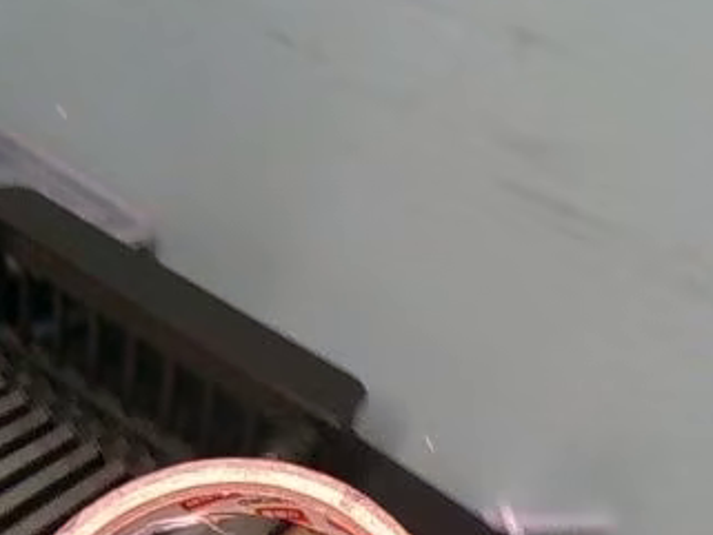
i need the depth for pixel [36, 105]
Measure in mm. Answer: about 565 millimeters
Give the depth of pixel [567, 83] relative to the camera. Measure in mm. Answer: about 353 millimeters
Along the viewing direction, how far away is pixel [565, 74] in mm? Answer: about 353 millimeters
